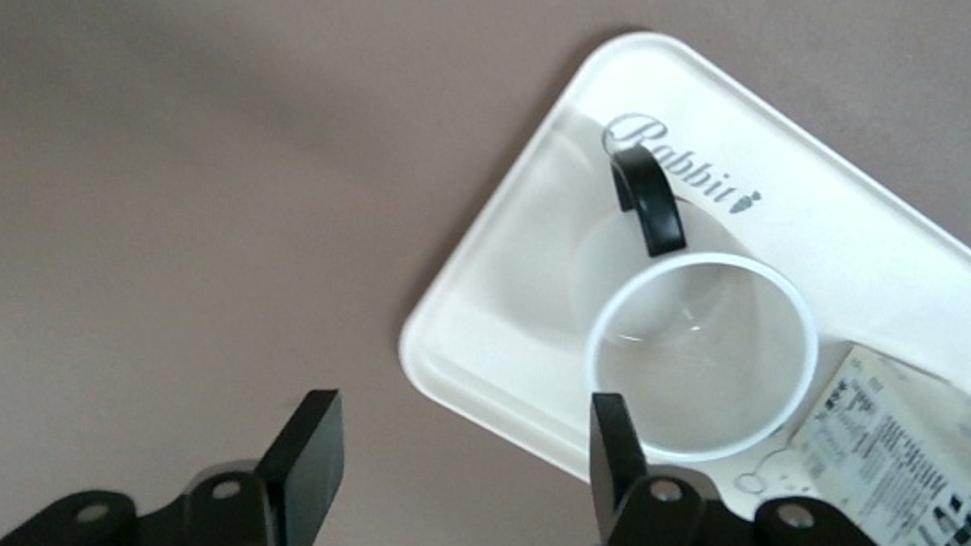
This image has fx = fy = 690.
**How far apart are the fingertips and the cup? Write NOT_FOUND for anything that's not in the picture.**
about 21 cm

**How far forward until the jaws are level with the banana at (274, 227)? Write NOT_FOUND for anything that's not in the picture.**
NOT_FOUND

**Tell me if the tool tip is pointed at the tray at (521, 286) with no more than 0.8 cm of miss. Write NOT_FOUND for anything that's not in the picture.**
nope

